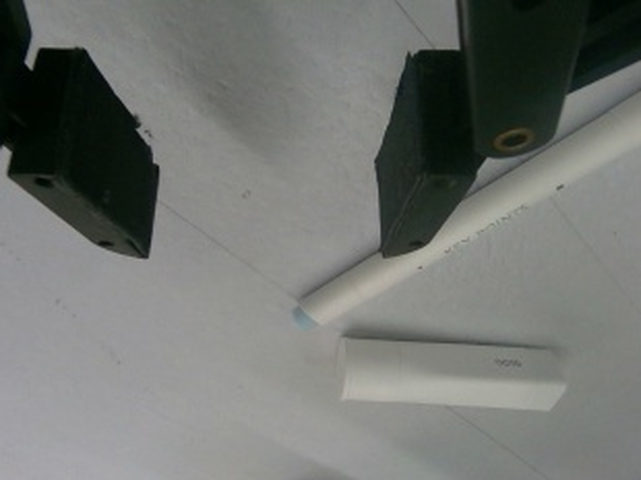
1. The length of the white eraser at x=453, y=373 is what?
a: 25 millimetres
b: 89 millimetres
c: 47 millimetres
b
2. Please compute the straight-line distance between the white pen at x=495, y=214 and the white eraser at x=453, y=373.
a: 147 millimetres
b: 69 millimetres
b
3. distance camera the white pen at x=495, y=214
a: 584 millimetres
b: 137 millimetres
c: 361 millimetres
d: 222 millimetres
b
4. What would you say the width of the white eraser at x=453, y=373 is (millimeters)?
24 millimetres.
